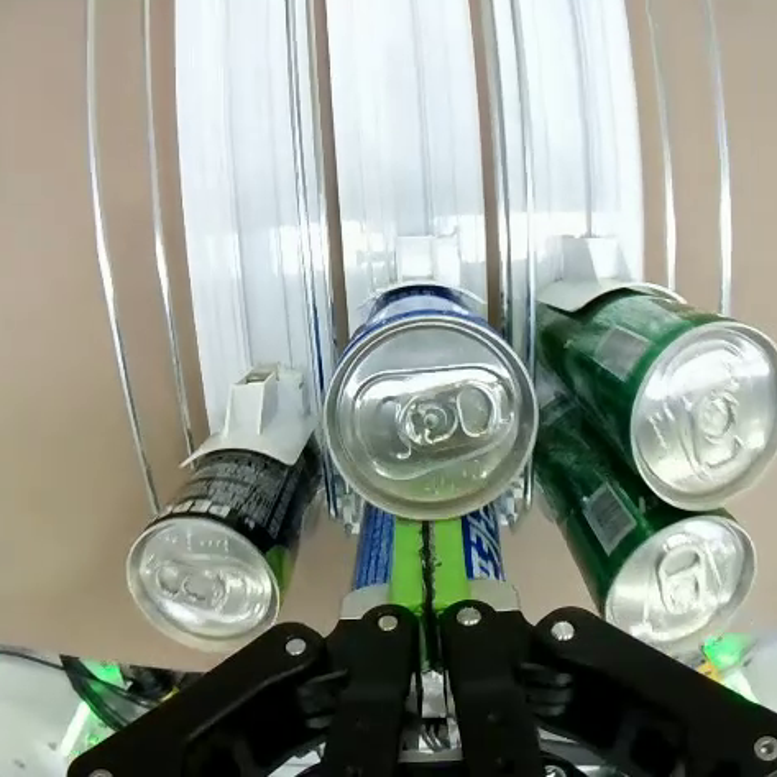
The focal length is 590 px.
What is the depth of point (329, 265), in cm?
26.4
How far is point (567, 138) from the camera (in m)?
0.244
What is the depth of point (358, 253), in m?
0.262
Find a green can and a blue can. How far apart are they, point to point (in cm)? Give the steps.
Green can: at (684, 386), depth ≈ 13.6 cm
Blue can: at (432, 416), depth ≈ 13.9 cm
Gap in the image plane ≈ 6.4 cm
Depth gap = 13.9 - 13.6 = 0.3 cm
Total distance = √(gap in the image plane² + depth gap²) = √(6.4² + 0.3²) = 6.4 cm
